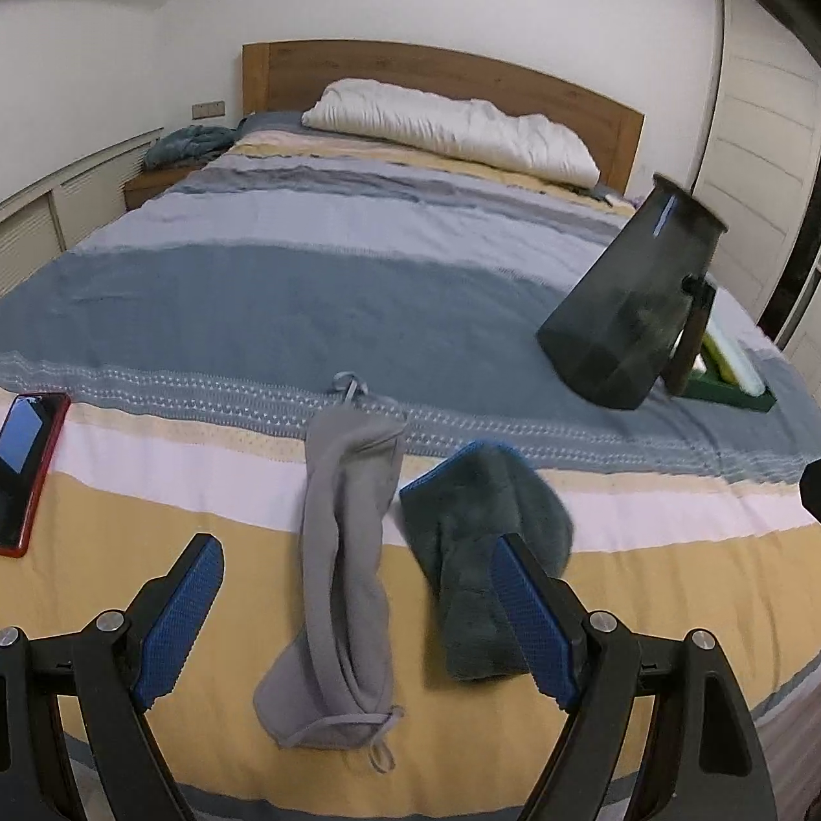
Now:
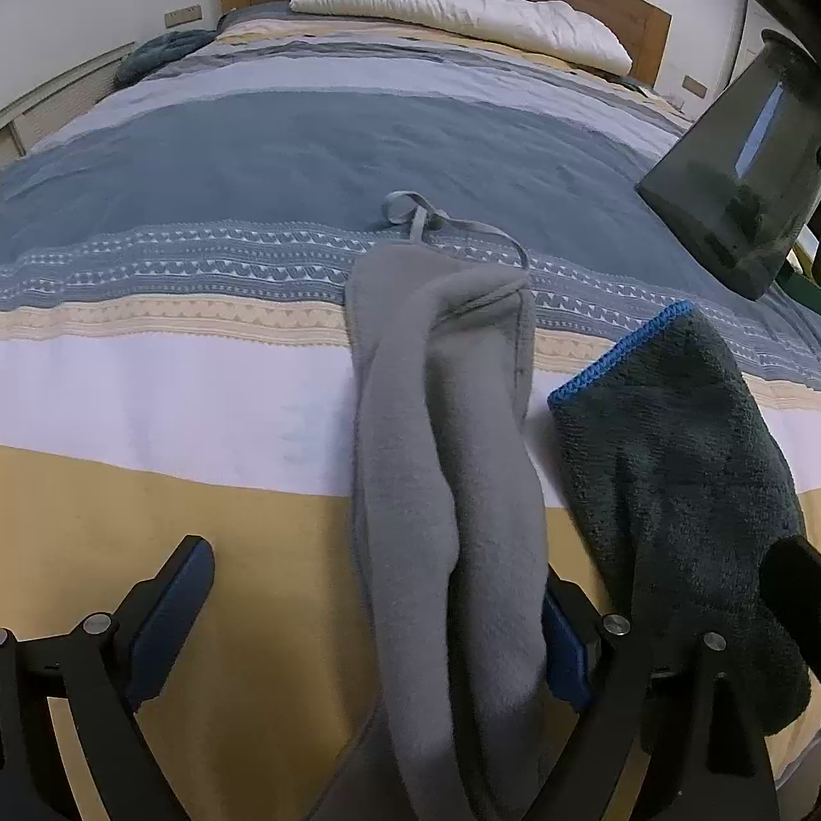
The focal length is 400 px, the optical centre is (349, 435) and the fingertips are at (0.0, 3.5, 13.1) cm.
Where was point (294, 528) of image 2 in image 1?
[272, 545]
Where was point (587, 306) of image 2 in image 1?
[448, 439]
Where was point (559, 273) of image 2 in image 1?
[434, 419]
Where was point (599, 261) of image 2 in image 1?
[469, 406]
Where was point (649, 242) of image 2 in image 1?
[519, 384]
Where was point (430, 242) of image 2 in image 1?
[358, 402]
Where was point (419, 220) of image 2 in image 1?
[352, 390]
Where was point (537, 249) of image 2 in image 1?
[425, 402]
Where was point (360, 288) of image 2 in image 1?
[314, 432]
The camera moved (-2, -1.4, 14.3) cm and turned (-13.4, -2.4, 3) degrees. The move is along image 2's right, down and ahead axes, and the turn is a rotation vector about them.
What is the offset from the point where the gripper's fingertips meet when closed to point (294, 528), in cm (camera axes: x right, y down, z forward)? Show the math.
Match in image 1: (272, 545)
Lens distortion: small
Corrected for the turn = (272, 545) rotated by (13.4, 2.4, -3) degrees = (295, 452)
Disparity in y = 452 - 528 = -76 px
Pixels from centre = 452 - 435 = 17 px
Depth = (focal length × move down - pixels from centre × move ahead) / disparity = (400 × (-1.4) - 17 × 14.3) / (-76) = (-560 - 243.1) / (-76) = -803.1 / (-76) = 10.6 cm
Right of the camera = (x - centre x) × depth / focal length = (294 - 349) × 10.6 / 400 = -1.5 cm
Down from the camera = (y - centre y) × depth / focal length = (528 - 435) × 10.6 / 400 = 2.5 cm
Offset = (right, down, depth) - fingertips = (-1.5, 2.5, 10.6) - (0.0, 3.5, 13.1) = (-1.5, -1.0, -2.5) cm
Is that point where the fingertips would close? maybe
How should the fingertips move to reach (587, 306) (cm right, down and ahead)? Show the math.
Match in image 1: (448, 439)
Lens distortion: too large to triangulate
Depth ≈ 14.7 cm
Right of the camera ≈ 10.5 cm
Down from the camera ≈ -5.7 cm
Offset = (right, down, depth) - fingertips = (10.5, -5.7, 14.7) - (0.0, 3.5, 13.1) = (10.5, -9.2, 1.6) cm
Is that point where the fingertips would close? no
